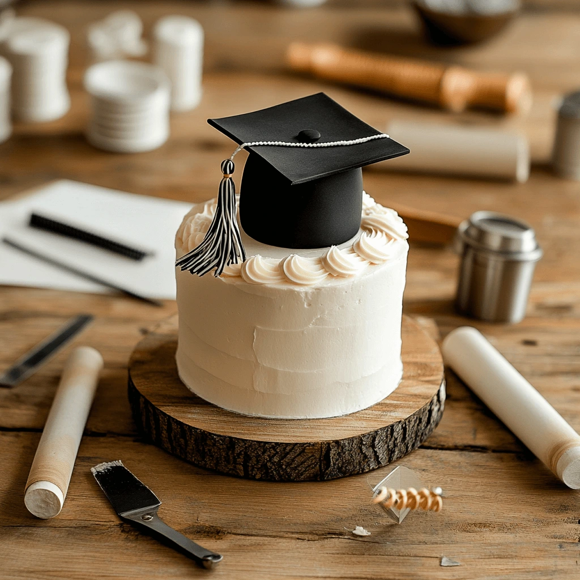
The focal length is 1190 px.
From the lens, the fondant graduation cap is about 0.716 meters away.
From where the picture was taken, the cake at column 293, row 290 is about 0.734 meters away.
The vector from the fondant graduation cap at column 291, row 179 to the wooden slab cake stand at column 284, row 436 has a length of 0.165 meters.
At full length, the cake at column 293, row 290 measures close to 0.205 meters.
The real width of the cake at column 293, row 290 is roughly 0.146 meters.
